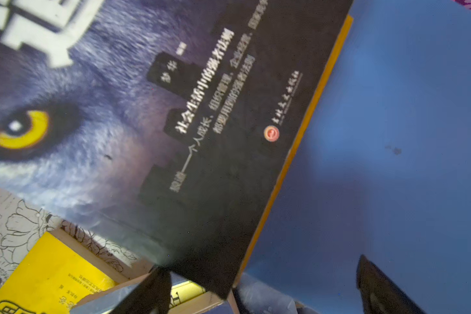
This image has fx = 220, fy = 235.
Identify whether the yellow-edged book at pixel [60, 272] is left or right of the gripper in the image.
To center on the yellow-edged book at pixel [60, 272], the arm must translate left.
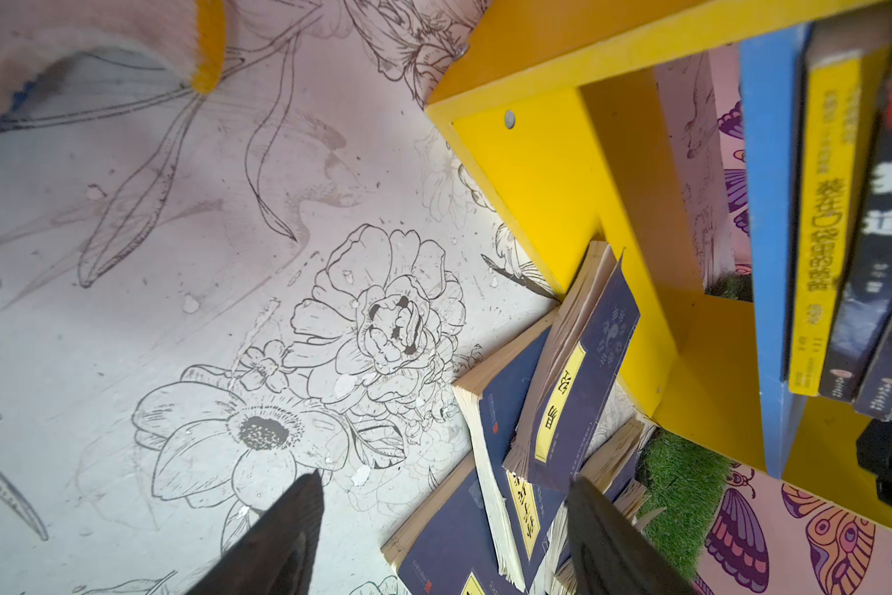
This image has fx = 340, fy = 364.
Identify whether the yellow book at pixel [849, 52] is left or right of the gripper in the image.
To center on the yellow book at pixel [849, 52], the arm must translate right.
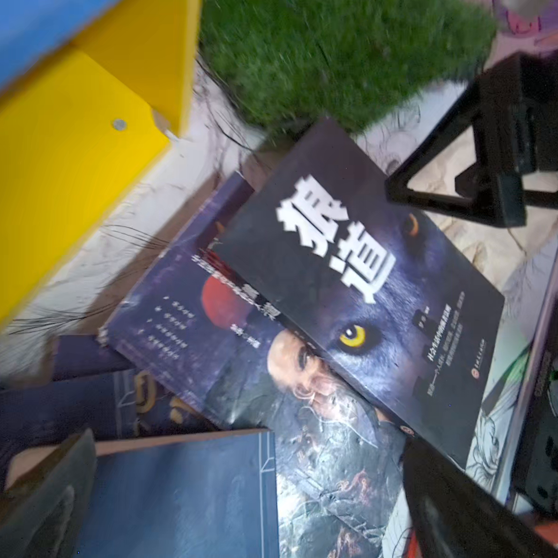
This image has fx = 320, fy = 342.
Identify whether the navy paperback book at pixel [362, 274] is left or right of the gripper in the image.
To center on the navy paperback book at pixel [362, 274], the arm must translate right.
